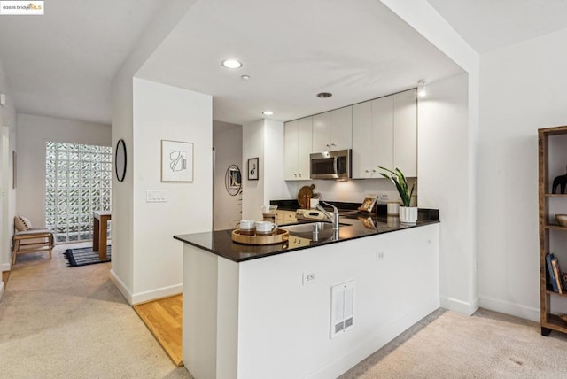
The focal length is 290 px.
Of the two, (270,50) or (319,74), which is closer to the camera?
(270,50)

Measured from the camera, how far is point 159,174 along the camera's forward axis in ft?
10.2

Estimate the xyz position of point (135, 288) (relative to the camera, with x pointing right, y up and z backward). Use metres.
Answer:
(-1.49, -0.99, -2.94)

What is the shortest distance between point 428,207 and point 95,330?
10.6ft

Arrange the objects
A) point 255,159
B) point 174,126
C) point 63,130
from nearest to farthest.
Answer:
point 174,126 < point 255,159 < point 63,130

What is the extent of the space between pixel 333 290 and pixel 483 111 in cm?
242

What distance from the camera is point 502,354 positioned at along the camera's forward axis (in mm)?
2074

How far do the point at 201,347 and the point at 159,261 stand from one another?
5.45 ft

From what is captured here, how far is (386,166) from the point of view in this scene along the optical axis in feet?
11.4

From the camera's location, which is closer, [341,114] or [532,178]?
[532,178]

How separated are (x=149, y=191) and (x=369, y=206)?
8.61 feet

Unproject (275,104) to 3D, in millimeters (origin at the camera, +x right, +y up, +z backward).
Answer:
(-99, 1126, -3859)

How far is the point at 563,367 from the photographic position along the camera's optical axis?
6.33ft

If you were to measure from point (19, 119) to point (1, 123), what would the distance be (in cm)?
324

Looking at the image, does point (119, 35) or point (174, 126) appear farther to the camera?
point (174, 126)

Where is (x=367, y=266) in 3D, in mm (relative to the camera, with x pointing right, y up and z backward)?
(591, -547, -2068)

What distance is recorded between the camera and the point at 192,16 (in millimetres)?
1846

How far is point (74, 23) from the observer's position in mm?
2447

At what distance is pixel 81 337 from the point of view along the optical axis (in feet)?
7.49

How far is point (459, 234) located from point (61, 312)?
12.6ft

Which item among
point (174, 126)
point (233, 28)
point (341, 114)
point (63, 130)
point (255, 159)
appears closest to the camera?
point (233, 28)

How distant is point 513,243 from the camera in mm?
2730

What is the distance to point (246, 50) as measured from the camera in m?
2.33
